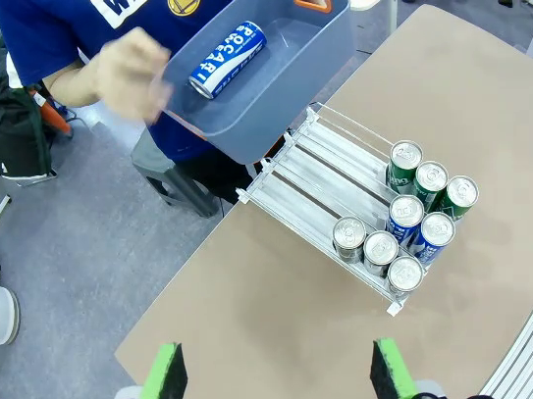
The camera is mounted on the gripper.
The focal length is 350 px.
Query: Would the blue can at (405, 208) make it through a 30 millimeters-wide passage?
Result: No
Query: Compute the depth of the green can at (407, 154) in camera coordinates. Roughly is fine.
Result: ~518 millimeters
